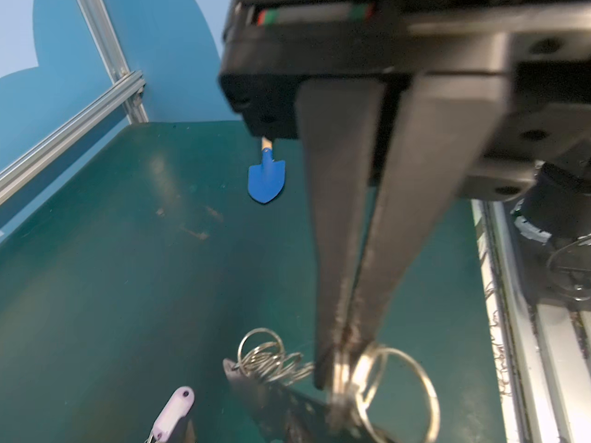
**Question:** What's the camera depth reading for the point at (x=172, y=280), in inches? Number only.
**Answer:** 14.7

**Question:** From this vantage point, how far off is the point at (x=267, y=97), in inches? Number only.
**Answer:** 3.8

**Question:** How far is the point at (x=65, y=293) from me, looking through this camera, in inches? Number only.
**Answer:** 14.5

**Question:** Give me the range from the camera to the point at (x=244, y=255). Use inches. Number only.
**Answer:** 15.7

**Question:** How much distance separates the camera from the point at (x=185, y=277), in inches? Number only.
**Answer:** 14.8

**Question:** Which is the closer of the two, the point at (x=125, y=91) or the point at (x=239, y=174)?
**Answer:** point at (x=239, y=174)

